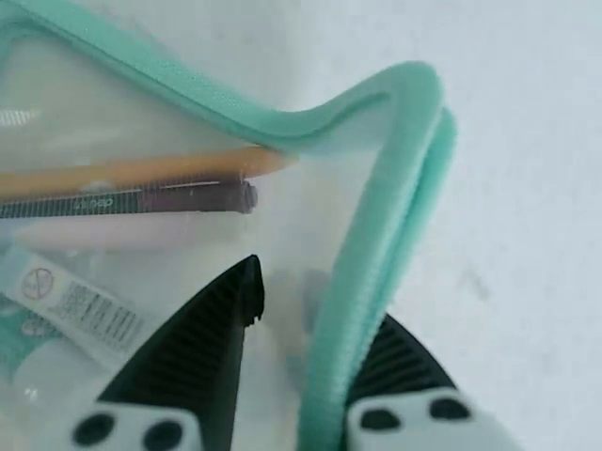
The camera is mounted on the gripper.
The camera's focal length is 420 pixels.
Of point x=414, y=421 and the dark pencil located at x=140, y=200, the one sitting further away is the dark pencil located at x=140, y=200.
